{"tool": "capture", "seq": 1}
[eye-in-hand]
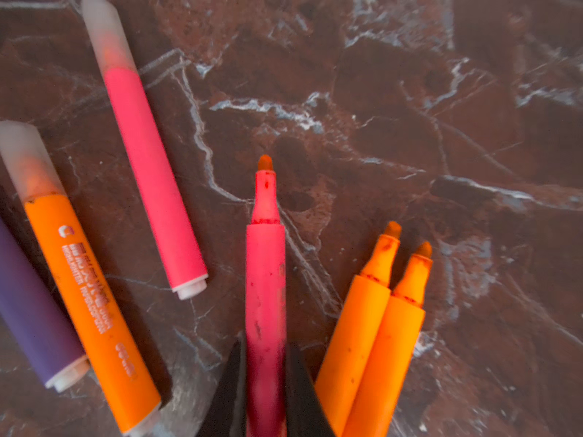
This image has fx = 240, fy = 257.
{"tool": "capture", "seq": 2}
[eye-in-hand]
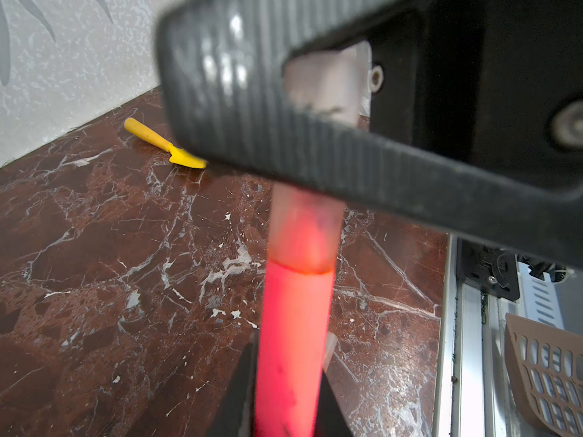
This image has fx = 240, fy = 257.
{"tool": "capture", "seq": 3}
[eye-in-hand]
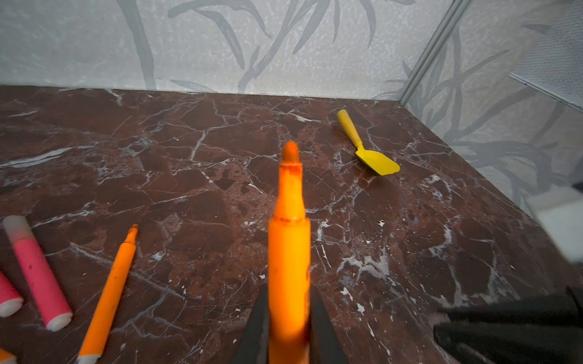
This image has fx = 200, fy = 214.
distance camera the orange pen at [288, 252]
Close to 0.067 m.

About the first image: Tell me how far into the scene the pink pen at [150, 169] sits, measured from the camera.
Depth: 0.098 m.

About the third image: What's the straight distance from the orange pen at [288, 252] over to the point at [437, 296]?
Around 0.329 m.

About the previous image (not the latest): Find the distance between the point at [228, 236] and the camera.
Approximately 0.350 m.

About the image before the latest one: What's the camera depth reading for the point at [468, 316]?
0.310 m or so.

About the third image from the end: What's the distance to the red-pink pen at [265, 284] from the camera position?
Around 0.085 m.

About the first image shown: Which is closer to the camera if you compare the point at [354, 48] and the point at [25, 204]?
The point at [25, 204] is closer to the camera.

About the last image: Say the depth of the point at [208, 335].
Estimated at 0.203 m.

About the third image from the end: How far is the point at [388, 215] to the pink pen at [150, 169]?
Best guess: 0.108 m.

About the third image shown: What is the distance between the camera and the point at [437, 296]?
Somewhere near 0.287 m.

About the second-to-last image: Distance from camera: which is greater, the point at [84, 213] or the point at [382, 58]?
The point at [84, 213] is farther.

